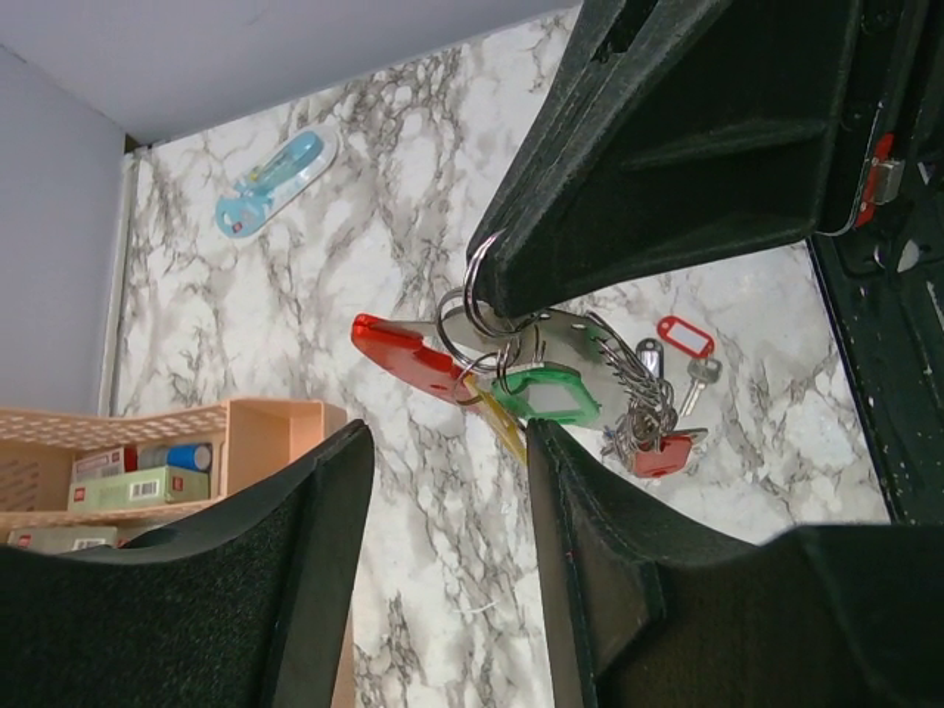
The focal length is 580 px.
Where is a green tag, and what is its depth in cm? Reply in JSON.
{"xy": [549, 391], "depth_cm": 16.0}
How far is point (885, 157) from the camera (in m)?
0.128
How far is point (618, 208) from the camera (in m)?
0.118
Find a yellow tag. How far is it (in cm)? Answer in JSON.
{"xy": [499, 419], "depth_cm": 16.5}
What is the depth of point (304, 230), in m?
0.620
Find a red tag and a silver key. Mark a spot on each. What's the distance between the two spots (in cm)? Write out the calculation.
Red tag: at (686, 338), depth ≈ 47.1 cm
Silver key: at (702, 369), depth ≈ 46.2 cm
Offset in the image plane ≈ 2.7 cm
Depth offset = 47.1 - 46.2 = 0.9 cm
Total distance = sqrt(offset in the image plane^2 + depth offset^2) = sqrt(2.7^2 + 0.9^2) = 2.8 cm
